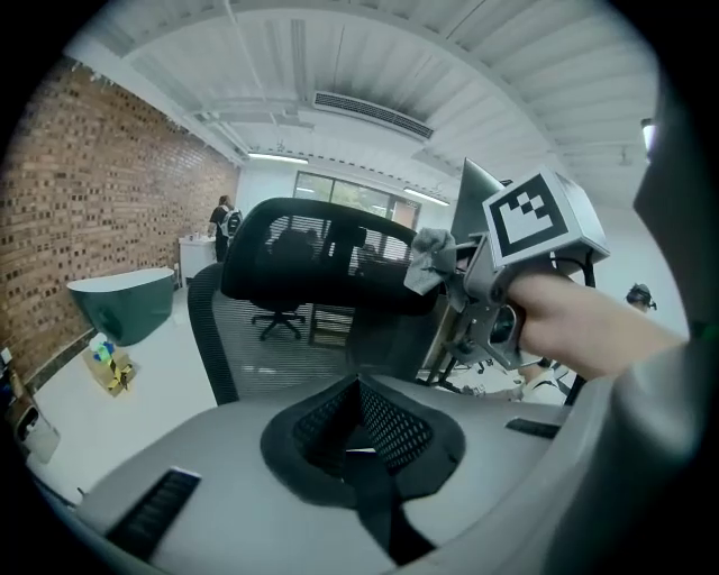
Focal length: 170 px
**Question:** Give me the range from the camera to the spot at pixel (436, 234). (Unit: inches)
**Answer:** approx. 8.9 inches

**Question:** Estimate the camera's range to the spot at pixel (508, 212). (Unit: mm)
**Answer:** approx. 104 millimetres

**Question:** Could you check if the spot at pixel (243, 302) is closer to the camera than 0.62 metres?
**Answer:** yes

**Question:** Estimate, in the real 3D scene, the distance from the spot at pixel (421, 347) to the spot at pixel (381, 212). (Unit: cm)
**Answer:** approx. 412.8 centimetres

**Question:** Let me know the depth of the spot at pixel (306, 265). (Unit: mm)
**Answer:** approx. 239 millimetres

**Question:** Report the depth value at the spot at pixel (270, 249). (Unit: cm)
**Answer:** approx. 21.3 centimetres

